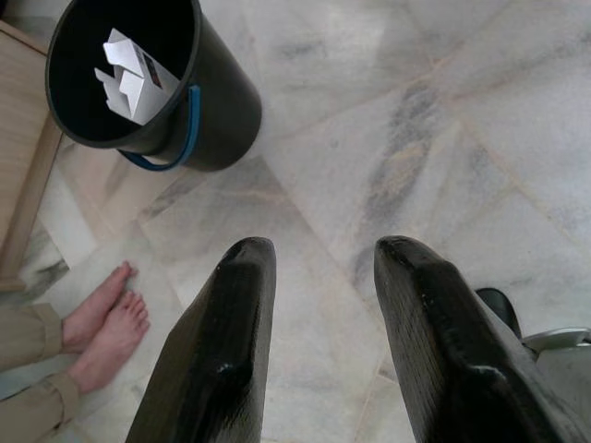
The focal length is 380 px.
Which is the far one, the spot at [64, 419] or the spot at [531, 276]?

the spot at [64, 419]

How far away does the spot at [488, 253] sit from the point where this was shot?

603mm

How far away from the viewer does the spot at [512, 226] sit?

596mm

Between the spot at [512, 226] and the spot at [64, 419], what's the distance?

887mm

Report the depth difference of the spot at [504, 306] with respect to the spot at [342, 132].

-132mm

